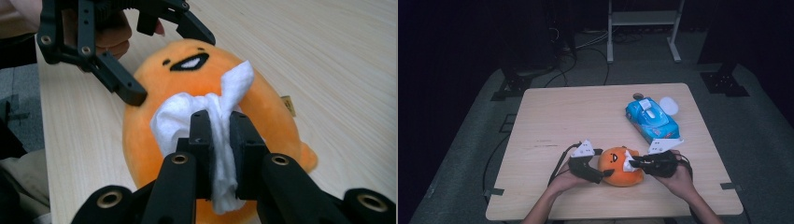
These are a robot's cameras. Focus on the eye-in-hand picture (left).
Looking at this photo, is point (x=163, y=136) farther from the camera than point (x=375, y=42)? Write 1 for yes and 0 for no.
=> 0
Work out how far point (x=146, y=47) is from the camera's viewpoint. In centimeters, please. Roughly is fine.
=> 32
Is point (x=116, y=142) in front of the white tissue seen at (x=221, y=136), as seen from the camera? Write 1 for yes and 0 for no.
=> 0
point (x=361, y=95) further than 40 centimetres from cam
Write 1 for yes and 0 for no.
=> 0
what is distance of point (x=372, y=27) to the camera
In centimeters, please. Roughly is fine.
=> 32
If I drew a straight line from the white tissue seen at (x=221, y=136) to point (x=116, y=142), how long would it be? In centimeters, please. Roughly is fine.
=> 16
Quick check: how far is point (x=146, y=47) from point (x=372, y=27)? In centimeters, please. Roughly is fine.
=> 36
